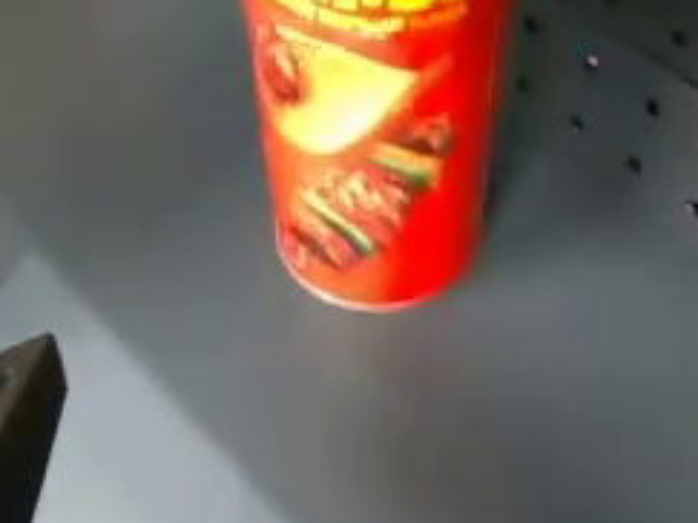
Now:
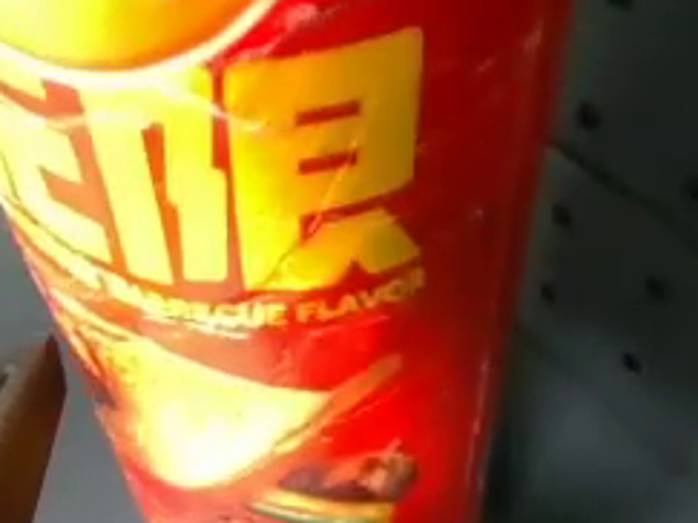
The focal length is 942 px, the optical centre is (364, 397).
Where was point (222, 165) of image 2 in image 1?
out of view
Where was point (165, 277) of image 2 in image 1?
[352, 6]
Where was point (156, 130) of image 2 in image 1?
out of view
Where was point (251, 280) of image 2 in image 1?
[391, 5]
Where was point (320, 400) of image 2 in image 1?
[414, 78]
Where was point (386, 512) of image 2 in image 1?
[437, 164]
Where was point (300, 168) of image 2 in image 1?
out of view
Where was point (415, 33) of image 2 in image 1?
out of view
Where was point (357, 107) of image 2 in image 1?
out of view
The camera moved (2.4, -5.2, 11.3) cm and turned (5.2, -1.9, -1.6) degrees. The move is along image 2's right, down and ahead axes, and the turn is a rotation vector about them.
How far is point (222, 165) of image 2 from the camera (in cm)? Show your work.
Same point in image 1: out of view, so can't triangulate
Estimated depth: about 8.2 cm
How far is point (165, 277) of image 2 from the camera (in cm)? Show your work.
Same point in image 1: (352, 6)
Lens distortion: small
Without the rotation = (352, 6) rotated by (-5.2, 1.9, 1.6) degrees = (393, 103)
Shift in x = 393 - 165 = 228 px
Pixels from centre = 393 - 364 = 29 px
Depth = (focal length * move right - pixels from centre * move ahead) / shift = (942 * 2.4 - 29 * 11.3) / 228 = (2260.8 - 327.7) / 228 = 1933.1 / 228 = 8.5 cm
